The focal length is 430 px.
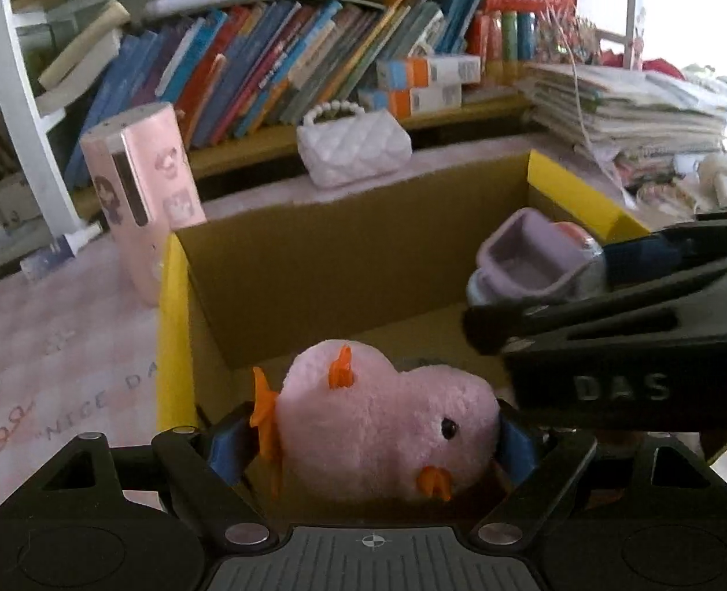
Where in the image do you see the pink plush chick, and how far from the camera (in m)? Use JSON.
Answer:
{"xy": [379, 425], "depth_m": 0.111}

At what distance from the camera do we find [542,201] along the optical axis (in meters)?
0.26

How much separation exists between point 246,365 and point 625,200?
0.43 metres

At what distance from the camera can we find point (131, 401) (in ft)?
0.90

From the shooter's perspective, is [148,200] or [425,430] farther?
[148,200]

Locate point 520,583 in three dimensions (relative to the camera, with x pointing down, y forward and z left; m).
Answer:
(0.039, 0.046, -0.021)

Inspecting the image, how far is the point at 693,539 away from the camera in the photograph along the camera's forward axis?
0.147 ft

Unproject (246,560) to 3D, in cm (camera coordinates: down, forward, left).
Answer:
(3.9, 5.3, 1.7)

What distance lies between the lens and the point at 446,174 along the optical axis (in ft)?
0.82

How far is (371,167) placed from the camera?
478mm

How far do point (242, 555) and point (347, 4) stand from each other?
24.05 inches

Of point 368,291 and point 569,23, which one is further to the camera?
point 569,23

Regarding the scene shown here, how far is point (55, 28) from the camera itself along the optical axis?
438mm

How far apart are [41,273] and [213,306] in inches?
13.05

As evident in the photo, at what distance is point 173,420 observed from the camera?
0.13 metres

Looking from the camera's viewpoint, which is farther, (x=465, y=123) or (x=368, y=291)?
(x=465, y=123)

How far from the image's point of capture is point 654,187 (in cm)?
43.6

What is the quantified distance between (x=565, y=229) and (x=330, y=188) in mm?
365
